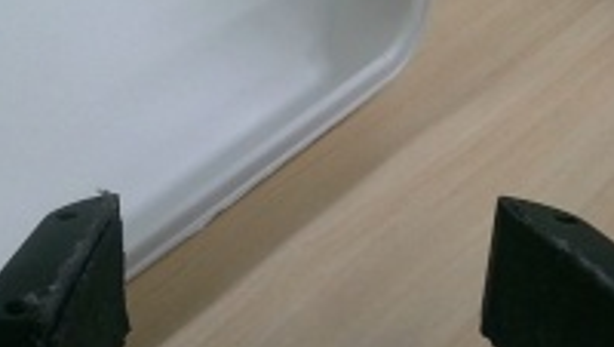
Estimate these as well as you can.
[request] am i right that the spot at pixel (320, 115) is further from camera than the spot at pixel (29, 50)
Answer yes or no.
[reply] No
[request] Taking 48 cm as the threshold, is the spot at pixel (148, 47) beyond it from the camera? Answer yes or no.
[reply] No
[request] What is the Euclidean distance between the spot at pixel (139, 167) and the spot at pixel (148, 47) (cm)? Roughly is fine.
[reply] Approx. 4 cm
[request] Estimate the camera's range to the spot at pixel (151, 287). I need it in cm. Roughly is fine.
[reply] Approx. 16 cm
